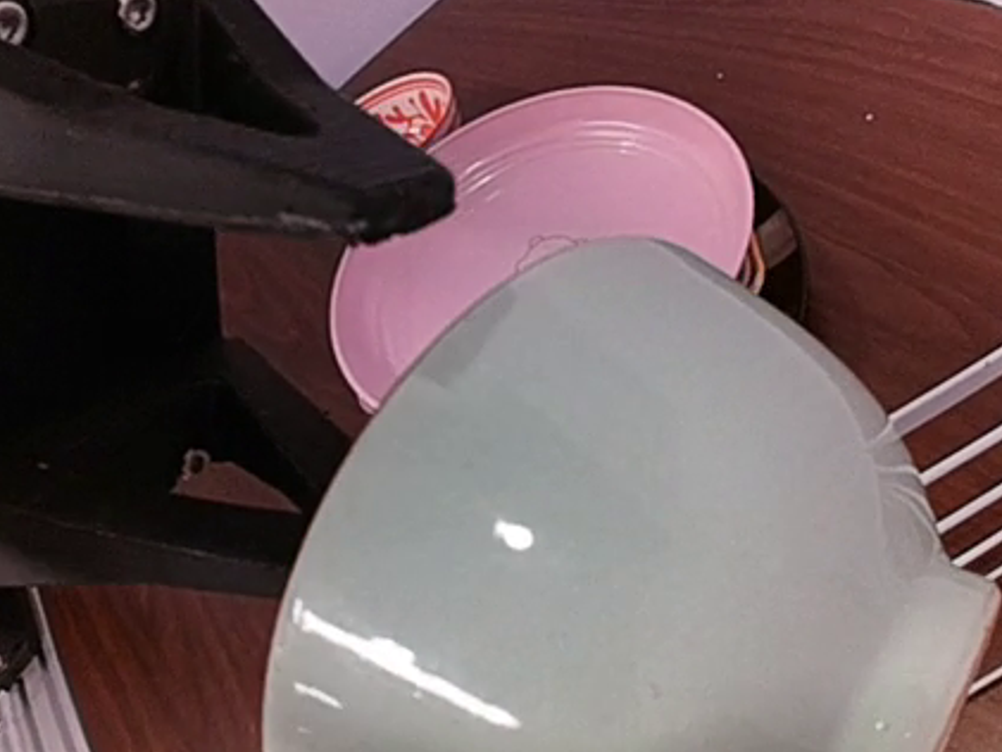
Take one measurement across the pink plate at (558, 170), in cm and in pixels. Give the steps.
True span ~ 19.8 cm
Edges: (331, 298), (736, 145)
Apparent span = sqrt((736 - 331)**2 + (298 - 145)**2) = 433 px
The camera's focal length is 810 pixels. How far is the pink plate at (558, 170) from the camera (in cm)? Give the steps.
Depth = focal length * true span / apparent span = 810 * 19.8 / 433 = 37.0 cm
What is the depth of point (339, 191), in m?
0.069
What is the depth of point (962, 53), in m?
0.404
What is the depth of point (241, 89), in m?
0.097
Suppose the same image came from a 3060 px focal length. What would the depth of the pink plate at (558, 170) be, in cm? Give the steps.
Depth = focal length * true span / apparent span = 3060 * 19.8 / 433 = 139.9 cm
